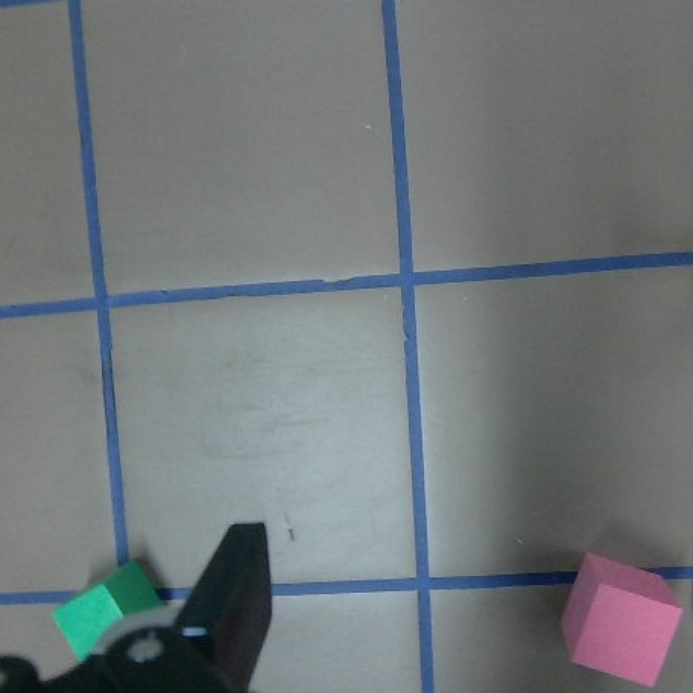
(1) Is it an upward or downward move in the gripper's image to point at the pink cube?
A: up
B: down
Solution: B
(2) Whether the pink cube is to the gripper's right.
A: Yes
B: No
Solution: A
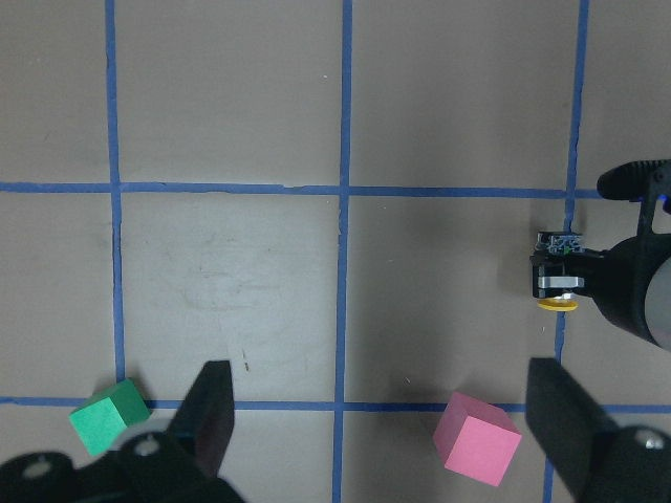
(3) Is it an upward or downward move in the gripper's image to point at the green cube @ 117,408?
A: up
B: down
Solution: B
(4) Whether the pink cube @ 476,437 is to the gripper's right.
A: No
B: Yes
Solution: B
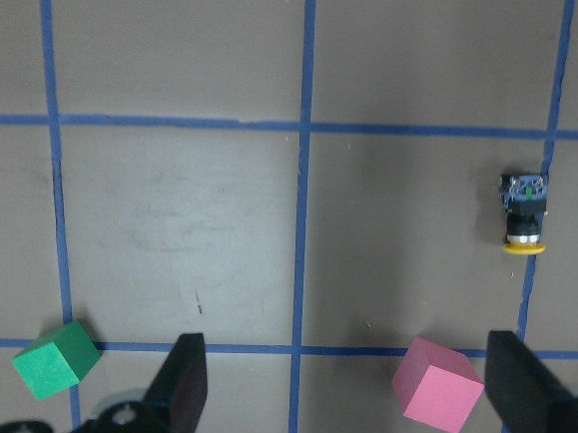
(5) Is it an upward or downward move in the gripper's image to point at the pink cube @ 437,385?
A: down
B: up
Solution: A
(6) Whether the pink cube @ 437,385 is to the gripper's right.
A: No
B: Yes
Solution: B
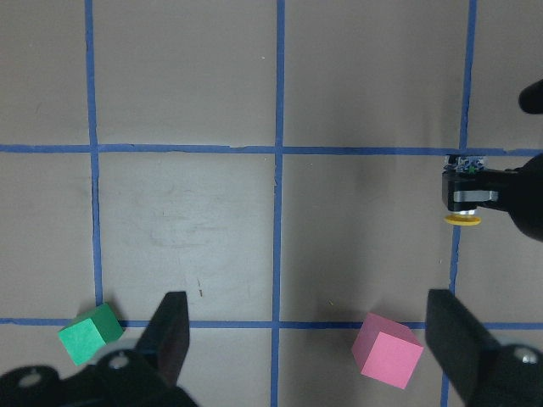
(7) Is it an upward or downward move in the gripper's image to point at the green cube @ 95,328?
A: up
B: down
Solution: B
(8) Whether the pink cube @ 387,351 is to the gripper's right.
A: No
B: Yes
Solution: B
